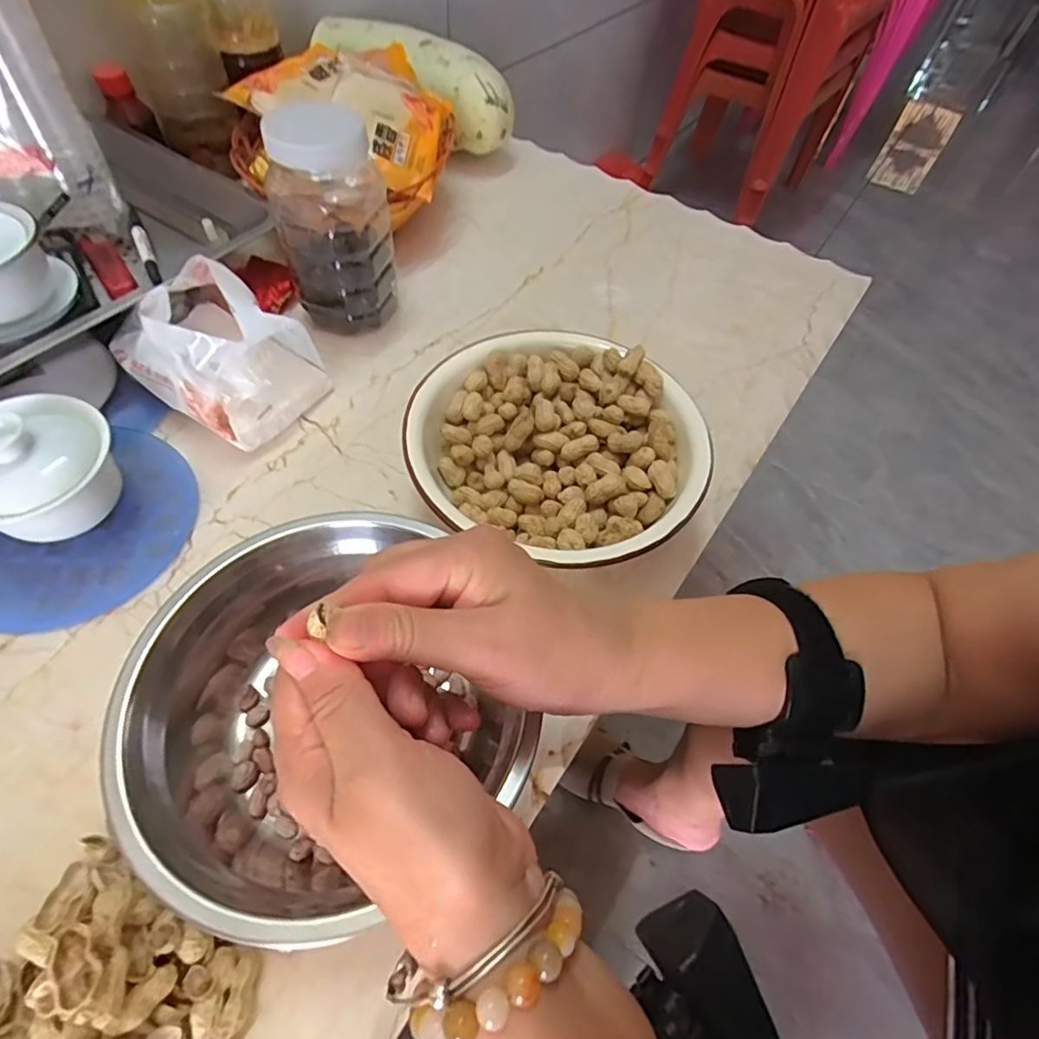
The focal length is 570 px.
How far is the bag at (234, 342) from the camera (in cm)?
42.2
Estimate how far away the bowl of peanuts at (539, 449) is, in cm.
39.1
